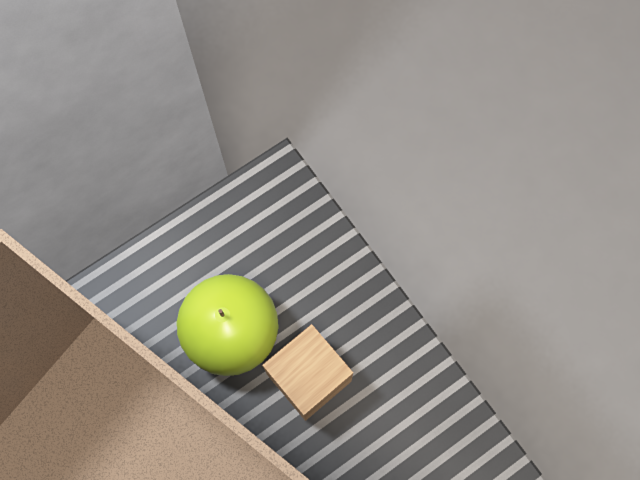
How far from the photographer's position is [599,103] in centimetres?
130.2

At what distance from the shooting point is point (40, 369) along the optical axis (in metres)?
0.528

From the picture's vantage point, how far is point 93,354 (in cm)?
54.3

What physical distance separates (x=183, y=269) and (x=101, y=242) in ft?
1.595

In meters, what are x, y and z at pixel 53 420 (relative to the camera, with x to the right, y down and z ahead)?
(-0.167, 0.113, 0.531)

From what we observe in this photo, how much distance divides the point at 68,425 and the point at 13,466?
40 mm

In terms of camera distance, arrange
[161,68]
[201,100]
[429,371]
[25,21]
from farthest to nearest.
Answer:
[201,100]
[161,68]
[25,21]
[429,371]

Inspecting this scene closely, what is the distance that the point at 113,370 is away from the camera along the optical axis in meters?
0.540

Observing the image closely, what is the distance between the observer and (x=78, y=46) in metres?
0.679

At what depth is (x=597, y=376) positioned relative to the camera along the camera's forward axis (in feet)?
3.867

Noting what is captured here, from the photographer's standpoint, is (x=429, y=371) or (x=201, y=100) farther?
(x=201, y=100)

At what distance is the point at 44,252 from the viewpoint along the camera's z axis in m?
0.946

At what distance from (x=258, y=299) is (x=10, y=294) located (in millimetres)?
142

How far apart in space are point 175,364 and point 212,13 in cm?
92.4

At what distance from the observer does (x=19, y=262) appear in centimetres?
41.9

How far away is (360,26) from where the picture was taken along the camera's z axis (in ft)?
4.410

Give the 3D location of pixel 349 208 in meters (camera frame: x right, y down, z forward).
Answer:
(0.044, -0.047, 1.254)

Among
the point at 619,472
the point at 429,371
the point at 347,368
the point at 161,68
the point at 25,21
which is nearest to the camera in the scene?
the point at 347,368

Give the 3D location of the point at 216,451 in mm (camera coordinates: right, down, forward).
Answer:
(-64, 131, 525)

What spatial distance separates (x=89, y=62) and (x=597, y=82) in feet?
2.865

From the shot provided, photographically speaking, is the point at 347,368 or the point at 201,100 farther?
the point at 201,100

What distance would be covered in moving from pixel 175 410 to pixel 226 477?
2.06 inches

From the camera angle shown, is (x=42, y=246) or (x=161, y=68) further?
(x=42, y=246)
